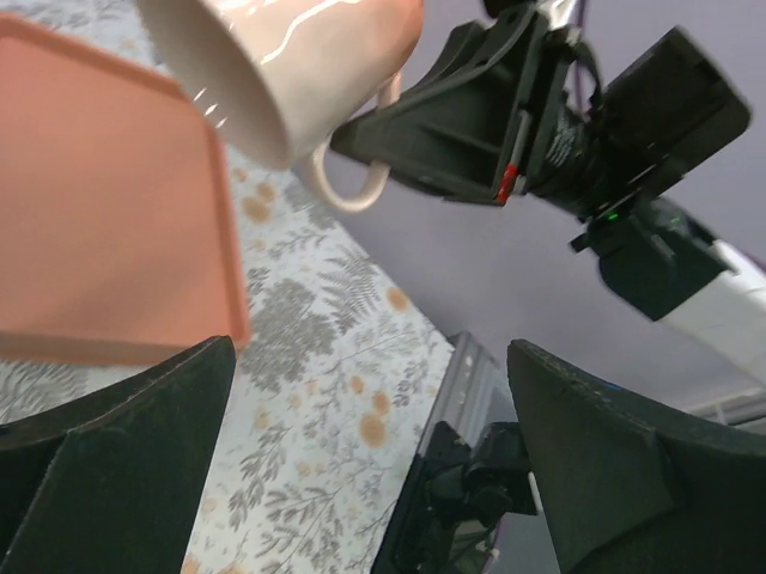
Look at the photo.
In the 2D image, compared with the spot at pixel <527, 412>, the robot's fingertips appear higher.
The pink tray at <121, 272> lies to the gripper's left.
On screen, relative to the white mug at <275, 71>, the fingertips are lower.
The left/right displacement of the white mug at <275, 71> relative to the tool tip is 3 cm left.
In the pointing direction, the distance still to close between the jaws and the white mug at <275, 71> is 8 cm.
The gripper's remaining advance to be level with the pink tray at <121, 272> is 20 cm.
